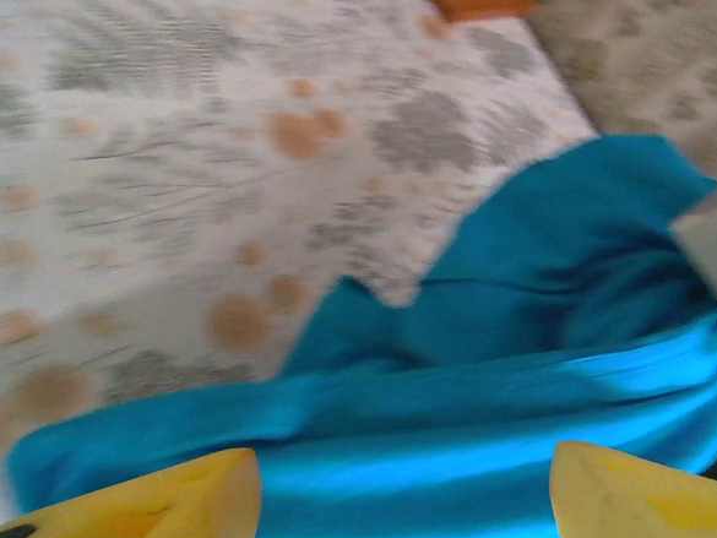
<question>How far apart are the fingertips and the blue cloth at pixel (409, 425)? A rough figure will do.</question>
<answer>3 in</answer>
